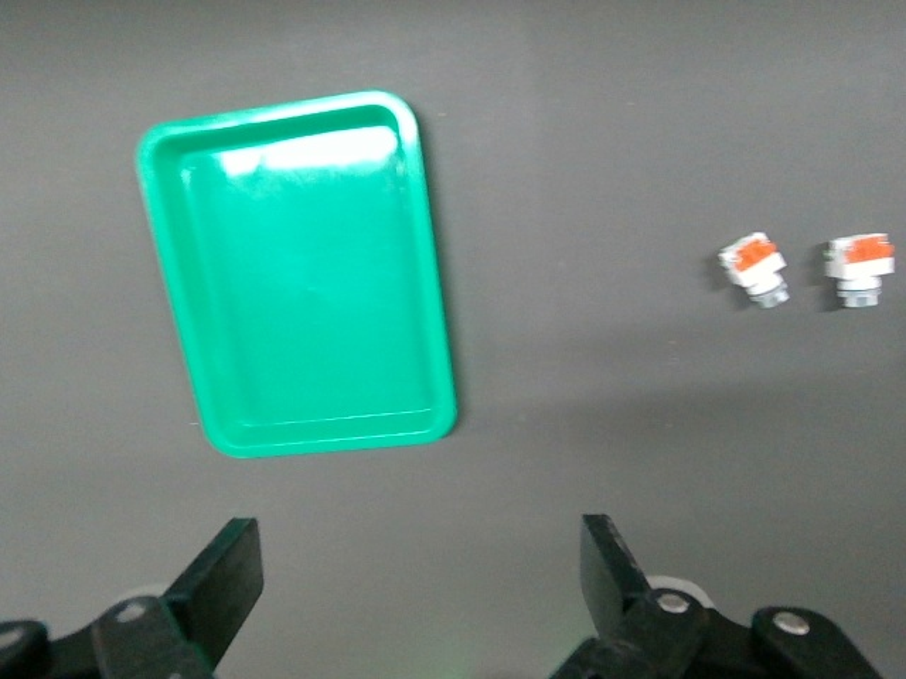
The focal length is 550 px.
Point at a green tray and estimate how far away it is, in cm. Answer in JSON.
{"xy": [290, 215], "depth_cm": 53.2}
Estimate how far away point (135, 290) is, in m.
0.566
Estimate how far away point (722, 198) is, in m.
0.494
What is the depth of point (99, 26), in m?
0.504
